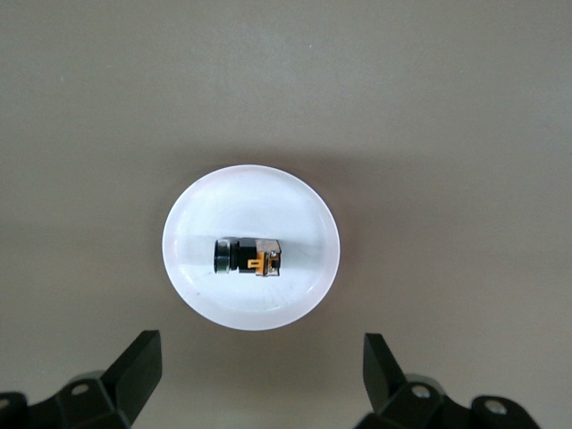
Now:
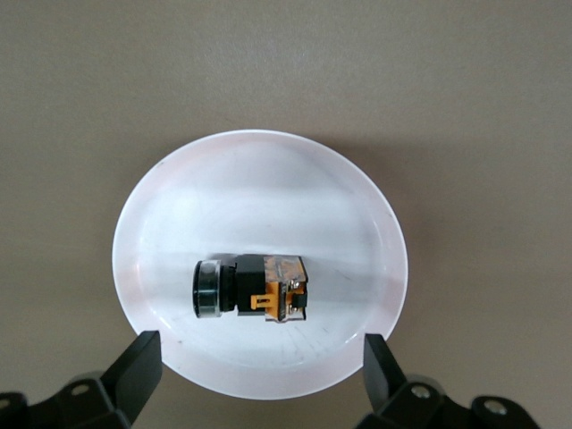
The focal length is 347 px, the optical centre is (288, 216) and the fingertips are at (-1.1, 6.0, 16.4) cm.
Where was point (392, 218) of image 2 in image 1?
[331, 219]
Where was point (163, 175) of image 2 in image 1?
[196, 188]
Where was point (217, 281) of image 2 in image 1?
[228, 252]
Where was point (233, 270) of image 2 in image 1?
[237, 245]
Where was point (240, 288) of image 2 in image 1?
[241, 255]
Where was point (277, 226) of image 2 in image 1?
[264, 221]
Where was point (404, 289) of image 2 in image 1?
[337, 261]
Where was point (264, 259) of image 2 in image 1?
[255, 240]
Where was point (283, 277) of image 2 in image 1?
[267, 249]
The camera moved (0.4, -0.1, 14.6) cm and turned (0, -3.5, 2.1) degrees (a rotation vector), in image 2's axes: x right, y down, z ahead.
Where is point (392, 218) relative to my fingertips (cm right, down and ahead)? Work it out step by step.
Same point in image 1: (331, 219)
Lens distortion: small
Corrected for the turn = (331, 219) rotated by (0, 3.5, -2.1) degrees = (353, 217)
Disparity in x = 353 - 392 = -39 px
Pixels from centre = 353 - 288 = 65 px
Depth = (focal length * move right - pixels from centre * move ahead) / disparity = (347 * 0.4 - 65 * 14.6) / (-39) = (138.8 - 949) / (-39) = -810.2 / (-39) = 20.8 cm
Right of the camera = (x - centre x) * depth / focal length = (392 - 288) * 20.8 / 347 = 6.2 cm
Down from the camera = (y - centre y) * depth / focal length = (218 - 216) * 20.8 / 347 = 0.1 cm
From the fingertips = (right, down, depth) - fingertips = (6.2, 0.1, 20.8) - (-1.1, 6.0, 16.4) = (7.3, -5.9, 4.4) cm
Would closing now pinch that exact spot? no
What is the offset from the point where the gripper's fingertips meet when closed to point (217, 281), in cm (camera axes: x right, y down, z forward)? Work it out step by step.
Same point in image 1: (228, 252)
Lens distortion: small
Corrected for the turn = (228, 252) rotated by (0, 3.5, -2.1) degrees = (251, 253)
Disparity in x = 251 - 217 = 34 px
Pixels from centre = 251 - 288 = -37 px
Depth = (focal length * move right - pixels from centre * move ahead) / disparity = (347 * 0.4 - (-37) * 14.6) / 34 = (138.8 - (-540.2)) / 34 = 679 / 34 = 20.0 cm
Right of the camera = (x - centre x) * depth / focal length = (217 - 288) * 20.0 / 347 = -4.1 cm
Down from the camera = (y - centre y) * depth / focal length = (281 - 216) * 20.0 / 347 = 3.7 cm
From the fingertips = (right, down, depth) - fingertips = (-4.1, 3.7, 20.0) - (-1.1, 6.0, 16.4) = (-3.0, -2.3, 3.6) cm
Would closing now pinch that exact spot? no
